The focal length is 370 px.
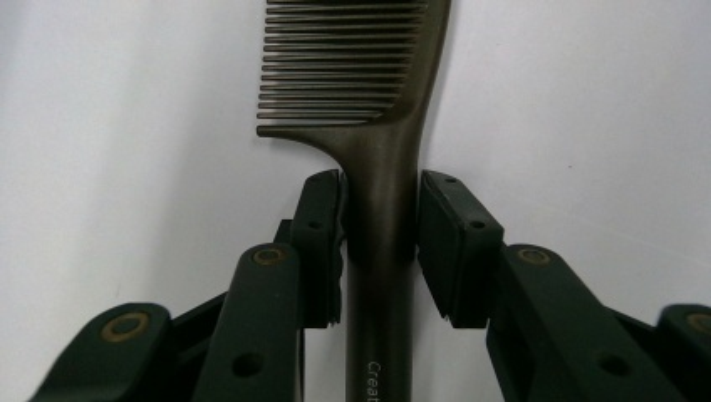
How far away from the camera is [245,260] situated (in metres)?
0.065

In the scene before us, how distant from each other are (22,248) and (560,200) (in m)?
0.168

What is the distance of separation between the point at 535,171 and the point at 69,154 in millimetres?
142

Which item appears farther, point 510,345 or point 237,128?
point 237,128

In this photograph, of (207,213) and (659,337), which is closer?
(659,337)

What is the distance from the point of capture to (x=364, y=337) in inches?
3.56

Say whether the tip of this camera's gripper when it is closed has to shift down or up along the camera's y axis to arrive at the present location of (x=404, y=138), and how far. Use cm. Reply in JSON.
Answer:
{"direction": "up", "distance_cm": 1.7}

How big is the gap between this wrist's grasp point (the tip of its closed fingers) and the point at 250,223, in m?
0.042

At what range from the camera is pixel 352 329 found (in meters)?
0.092

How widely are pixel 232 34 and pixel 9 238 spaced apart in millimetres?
95

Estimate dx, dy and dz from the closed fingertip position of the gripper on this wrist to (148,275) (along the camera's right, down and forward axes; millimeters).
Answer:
(-75, 22, 3)

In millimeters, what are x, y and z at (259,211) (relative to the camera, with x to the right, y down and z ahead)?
(-30, 3, 111)

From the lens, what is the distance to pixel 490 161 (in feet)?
0.355

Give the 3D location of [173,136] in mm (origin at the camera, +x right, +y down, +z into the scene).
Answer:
(-55, -20, 109)

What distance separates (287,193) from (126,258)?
0.056m

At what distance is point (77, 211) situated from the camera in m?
0.112

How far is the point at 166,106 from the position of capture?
0.108 m

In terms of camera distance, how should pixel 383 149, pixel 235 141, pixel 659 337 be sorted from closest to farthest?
pixel 659 337
pixel 383 149
pixel 235 141

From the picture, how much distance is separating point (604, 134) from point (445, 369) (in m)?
0.087

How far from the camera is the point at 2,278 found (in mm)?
115

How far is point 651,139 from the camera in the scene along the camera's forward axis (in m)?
0.107

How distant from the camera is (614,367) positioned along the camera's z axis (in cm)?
4.6

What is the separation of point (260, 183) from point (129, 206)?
0.137 feet

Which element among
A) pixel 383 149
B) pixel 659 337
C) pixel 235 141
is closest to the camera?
pixel 659 337

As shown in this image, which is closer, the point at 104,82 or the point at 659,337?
the point at 659,337

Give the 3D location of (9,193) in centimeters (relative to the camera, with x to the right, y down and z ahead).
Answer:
(-10.8, -0.2, 11.2)

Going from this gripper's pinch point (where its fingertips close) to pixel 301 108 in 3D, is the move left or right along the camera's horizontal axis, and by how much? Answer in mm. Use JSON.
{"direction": "left", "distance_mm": 24}
